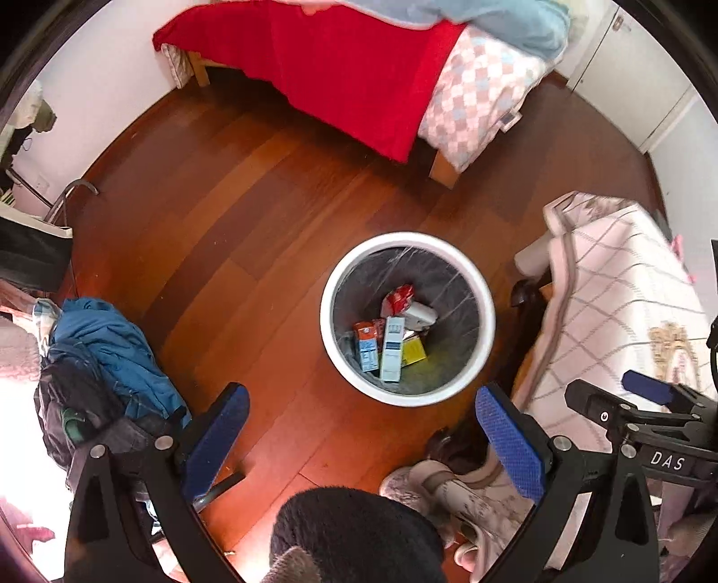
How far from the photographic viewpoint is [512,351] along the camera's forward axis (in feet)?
2.05

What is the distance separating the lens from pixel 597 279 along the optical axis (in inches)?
12.01

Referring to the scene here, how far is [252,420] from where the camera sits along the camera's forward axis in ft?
1.84

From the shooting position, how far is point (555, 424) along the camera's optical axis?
238 mm

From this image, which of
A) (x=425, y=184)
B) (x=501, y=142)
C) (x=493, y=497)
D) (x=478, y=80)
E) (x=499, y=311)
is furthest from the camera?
(x=501, y=142)

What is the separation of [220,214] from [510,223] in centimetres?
87.2

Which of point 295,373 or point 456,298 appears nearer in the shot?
point 456,298

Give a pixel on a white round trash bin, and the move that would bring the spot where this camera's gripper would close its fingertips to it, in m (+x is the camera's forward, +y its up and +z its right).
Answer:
[485, 314], offset (0.241, 0.020, 0.180)

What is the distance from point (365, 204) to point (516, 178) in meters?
0.57

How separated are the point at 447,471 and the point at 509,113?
2.096 feet

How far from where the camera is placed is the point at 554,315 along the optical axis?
0.38 meters

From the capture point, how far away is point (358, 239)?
2.266ft

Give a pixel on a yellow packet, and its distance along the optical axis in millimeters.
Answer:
(414,351), 546 millimeters

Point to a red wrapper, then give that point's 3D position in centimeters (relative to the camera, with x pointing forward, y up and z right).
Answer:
[397, 297], at (52.3, 1.3, 6.9)

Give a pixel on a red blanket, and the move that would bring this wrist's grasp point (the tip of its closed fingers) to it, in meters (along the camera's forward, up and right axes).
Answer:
(341, 72), offset (0.379, 0.619, -0.050)

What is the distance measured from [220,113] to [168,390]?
3.482ft

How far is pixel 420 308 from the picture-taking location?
20.97 inches

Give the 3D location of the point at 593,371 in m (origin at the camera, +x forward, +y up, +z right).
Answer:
(0.230, -0.080, 0.273)

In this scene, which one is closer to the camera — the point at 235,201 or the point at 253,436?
the point at 253,436

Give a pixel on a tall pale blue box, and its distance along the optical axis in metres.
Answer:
[391, 349], 0.499 metres

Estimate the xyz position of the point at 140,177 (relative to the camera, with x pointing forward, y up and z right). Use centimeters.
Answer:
(74.0, 50.5, -87.7)

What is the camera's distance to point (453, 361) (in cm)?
41.9
